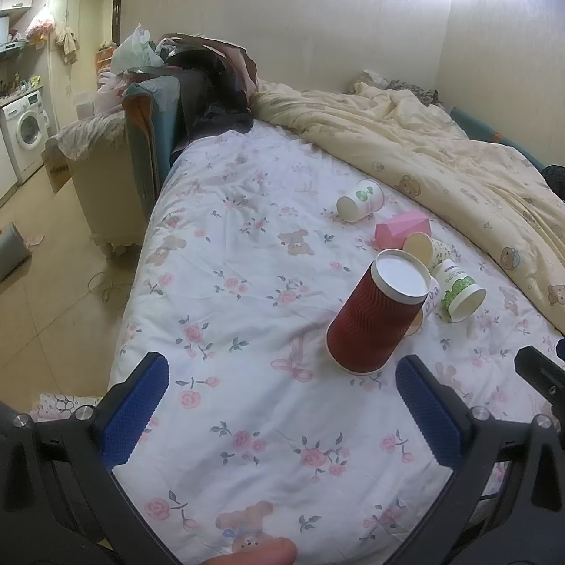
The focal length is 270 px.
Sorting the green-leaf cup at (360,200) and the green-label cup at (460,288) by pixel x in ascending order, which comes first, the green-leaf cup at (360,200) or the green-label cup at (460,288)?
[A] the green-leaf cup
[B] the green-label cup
[A]
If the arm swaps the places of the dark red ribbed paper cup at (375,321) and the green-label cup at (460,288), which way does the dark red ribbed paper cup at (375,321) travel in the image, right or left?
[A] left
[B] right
[B]
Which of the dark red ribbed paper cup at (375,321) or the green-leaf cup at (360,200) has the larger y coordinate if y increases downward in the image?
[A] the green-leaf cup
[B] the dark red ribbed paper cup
[B]
